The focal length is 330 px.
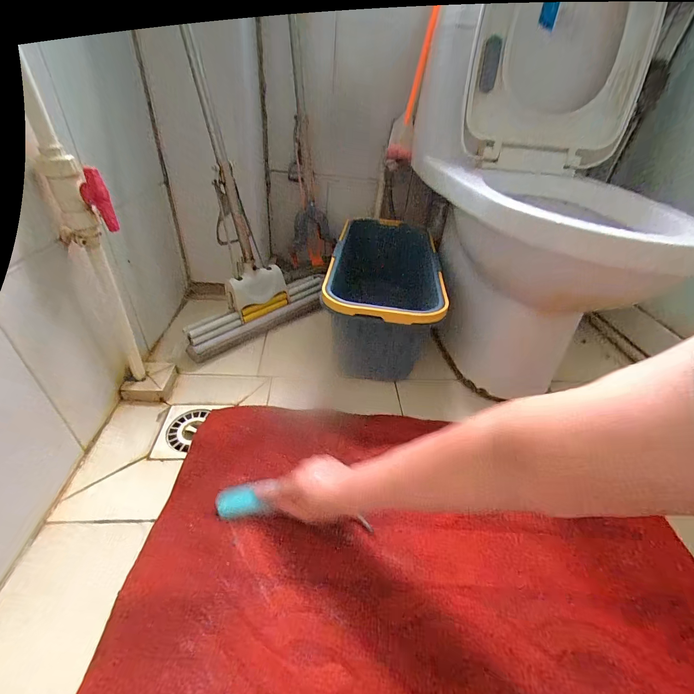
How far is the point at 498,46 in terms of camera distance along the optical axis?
1.951ft

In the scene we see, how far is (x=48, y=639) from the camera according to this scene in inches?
14.52

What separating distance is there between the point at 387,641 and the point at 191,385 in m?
0.55

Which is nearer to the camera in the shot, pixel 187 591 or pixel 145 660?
pixel 145 660

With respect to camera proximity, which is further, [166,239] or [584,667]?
[166,239]

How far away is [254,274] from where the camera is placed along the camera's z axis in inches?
29.72

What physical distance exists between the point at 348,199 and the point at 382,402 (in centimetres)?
72.3

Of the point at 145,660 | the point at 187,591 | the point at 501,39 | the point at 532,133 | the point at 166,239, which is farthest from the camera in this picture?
the point at 166,239

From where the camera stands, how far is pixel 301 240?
3.387 ft

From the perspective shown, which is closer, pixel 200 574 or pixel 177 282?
pixel 200 574

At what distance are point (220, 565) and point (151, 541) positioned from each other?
99 mm

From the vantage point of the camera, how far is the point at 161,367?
0.67m

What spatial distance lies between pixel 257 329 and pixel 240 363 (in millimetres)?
91

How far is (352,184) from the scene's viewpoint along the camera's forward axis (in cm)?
104.4

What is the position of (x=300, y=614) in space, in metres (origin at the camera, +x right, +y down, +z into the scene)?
(-0.055, 0.318, 0.390)

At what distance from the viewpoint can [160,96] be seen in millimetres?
613

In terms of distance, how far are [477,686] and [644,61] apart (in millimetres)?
1000

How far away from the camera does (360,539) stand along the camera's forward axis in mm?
455

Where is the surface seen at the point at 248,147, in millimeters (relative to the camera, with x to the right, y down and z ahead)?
(-245, -498, 820)

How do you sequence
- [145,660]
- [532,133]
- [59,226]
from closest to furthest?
[145,660], [59,226], [532,133]

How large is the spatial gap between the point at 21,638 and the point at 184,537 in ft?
0.58

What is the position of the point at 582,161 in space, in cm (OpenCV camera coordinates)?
(48.8, -38.5, 68.1)

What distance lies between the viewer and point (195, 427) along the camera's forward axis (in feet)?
1.95
